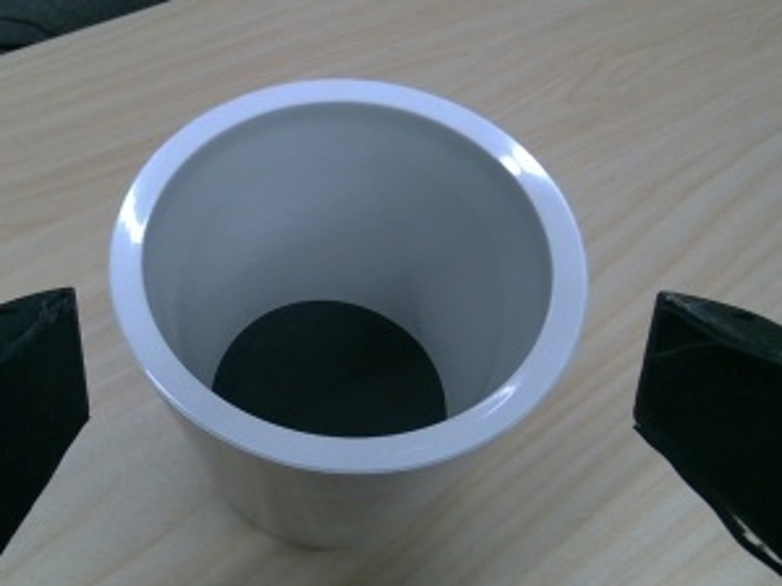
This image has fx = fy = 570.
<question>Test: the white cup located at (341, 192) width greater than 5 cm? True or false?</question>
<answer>true</answer>
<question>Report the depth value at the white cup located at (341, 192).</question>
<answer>about 0.145 m</answer>
